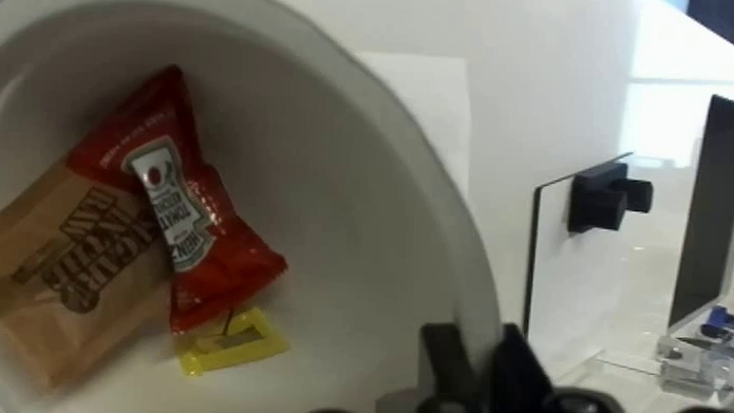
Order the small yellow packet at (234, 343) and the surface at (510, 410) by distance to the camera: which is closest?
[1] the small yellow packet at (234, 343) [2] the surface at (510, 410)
[2]
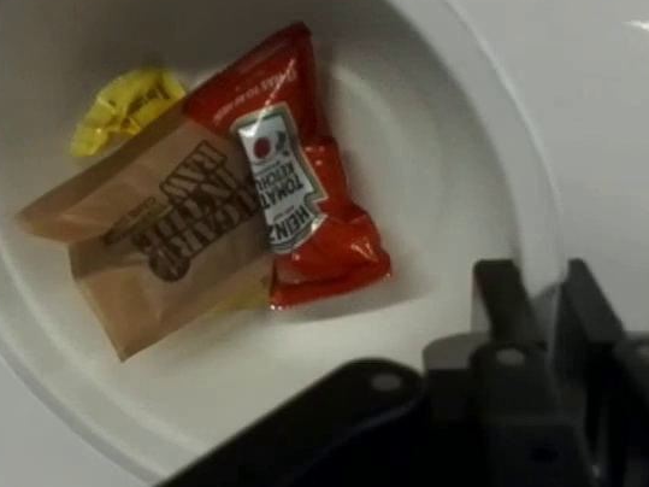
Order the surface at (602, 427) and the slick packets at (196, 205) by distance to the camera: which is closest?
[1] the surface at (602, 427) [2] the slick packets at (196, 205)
[1]
